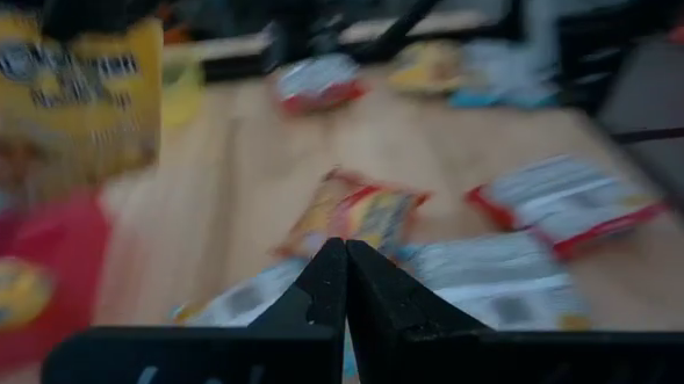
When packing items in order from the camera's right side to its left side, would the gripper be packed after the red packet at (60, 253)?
No.

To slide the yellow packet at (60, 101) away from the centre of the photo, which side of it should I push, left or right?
Right.

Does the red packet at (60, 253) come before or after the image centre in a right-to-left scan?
After.

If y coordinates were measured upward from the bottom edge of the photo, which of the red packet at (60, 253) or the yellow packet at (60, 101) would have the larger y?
The yellow packet.

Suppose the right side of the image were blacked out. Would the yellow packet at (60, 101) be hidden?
No.

